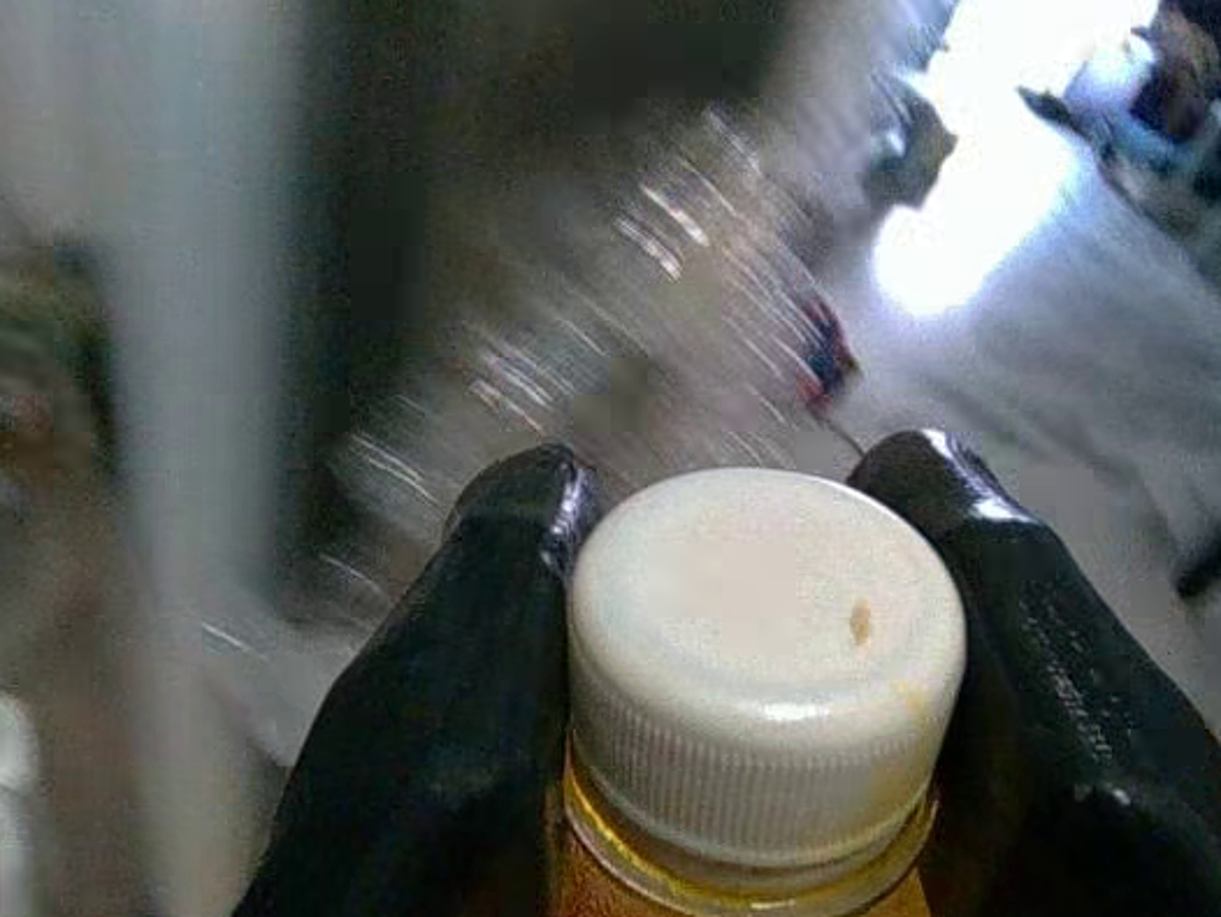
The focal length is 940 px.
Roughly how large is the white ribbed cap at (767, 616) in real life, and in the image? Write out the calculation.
Physical size: about 3.0 cm
Endpoints: (767, 472), (767, 867)
Size in the image = 867 - 472 = 395 px
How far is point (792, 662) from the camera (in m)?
0.062
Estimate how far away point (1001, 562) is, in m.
0.070
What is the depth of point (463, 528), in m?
0.076
